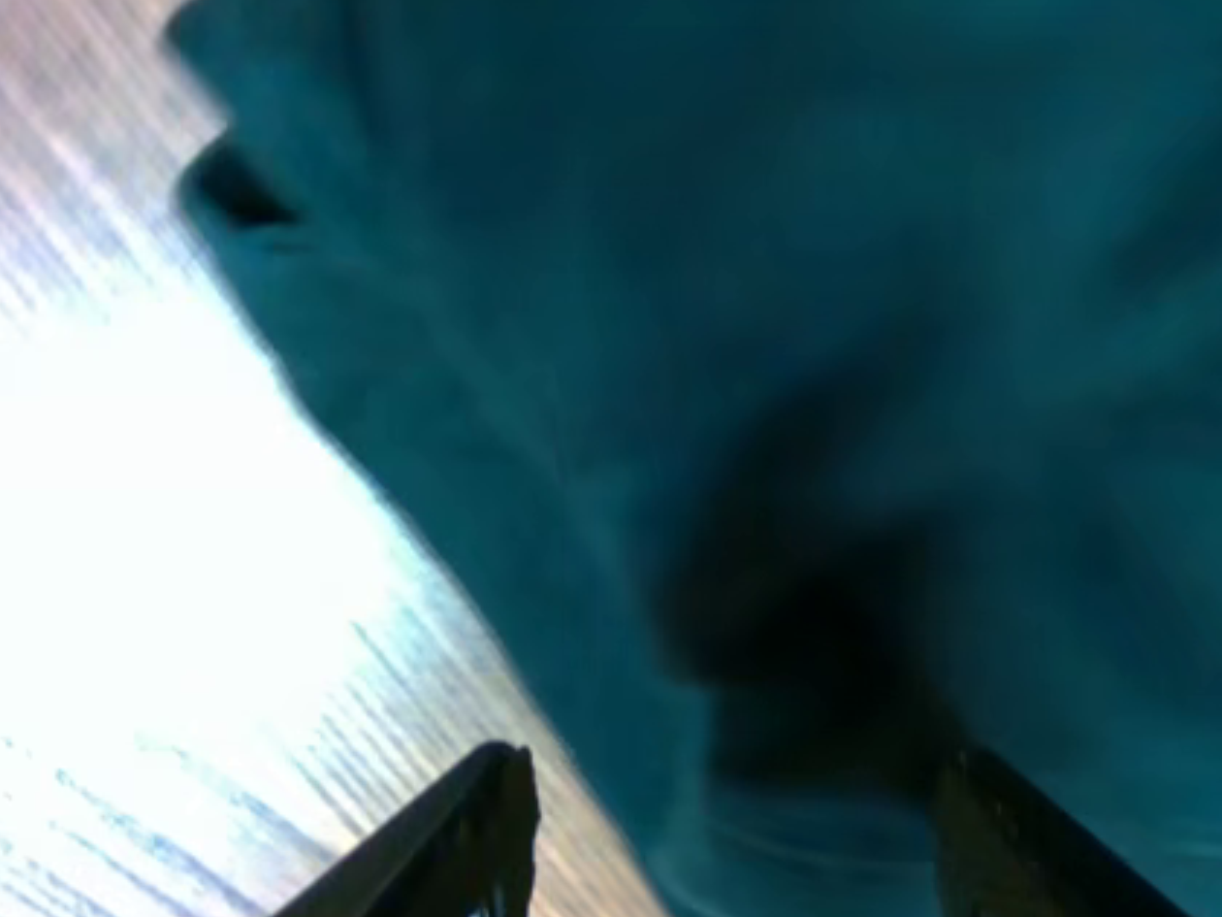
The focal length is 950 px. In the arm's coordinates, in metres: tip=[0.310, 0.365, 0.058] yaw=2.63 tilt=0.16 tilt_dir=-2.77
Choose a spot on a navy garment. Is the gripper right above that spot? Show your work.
Navy garment: at (967, 324)
Where the gripper would land: (696, 571)
Gap right in the picture ≈ 0.038 m
Gap up in the picture ≈ 0.039 m
Picture right, in the arm's axes = (cos(yaw), sin(yaw)) = (cos(2.63), sin(2.63)) = (-0.872, 0.490)
Picture up, in the arm's axes = (-sin(yaw), cos(yaw)) = (-0.490, -0.872)
Move = gap right × picture right + gap up × picture up = 0.038 × (-0.872, 0.490) + 0.039 × (-0.490, -0.872) = (-0.052, -0.015) m
Target = tip + move = (0.310, 0.365) + (-0.052, -0.015) = (0.258, 0.350) m
Length of the move = √((-0.052)² + (-0.015)²) = 0.054 m
Lined up (within 0.02 m)? 0.054 ≥ 0.02, so no
